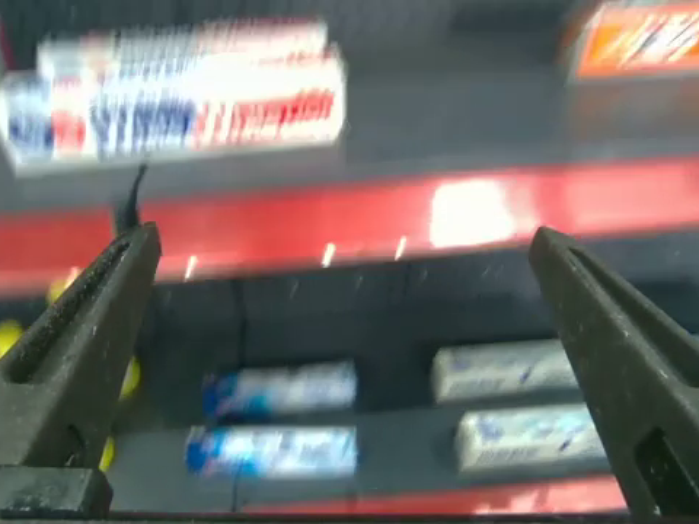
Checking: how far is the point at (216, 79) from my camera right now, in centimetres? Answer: 27 cm
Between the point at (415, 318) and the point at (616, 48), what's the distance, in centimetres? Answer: 43 cm
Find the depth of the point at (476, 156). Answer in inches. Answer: 11 in
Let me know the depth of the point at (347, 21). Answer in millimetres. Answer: 484 mm
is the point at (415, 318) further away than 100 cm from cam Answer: No
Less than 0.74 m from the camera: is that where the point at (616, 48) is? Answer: Yes
